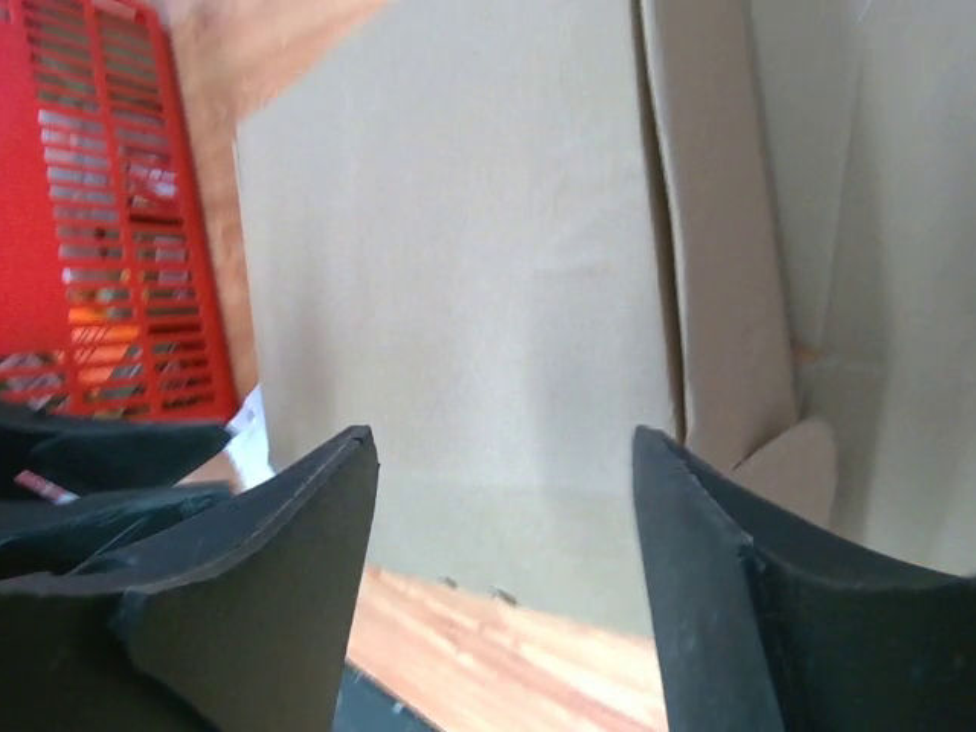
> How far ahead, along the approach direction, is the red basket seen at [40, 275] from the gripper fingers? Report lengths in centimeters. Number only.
24.5
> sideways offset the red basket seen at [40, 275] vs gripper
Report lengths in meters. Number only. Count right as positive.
-0.310
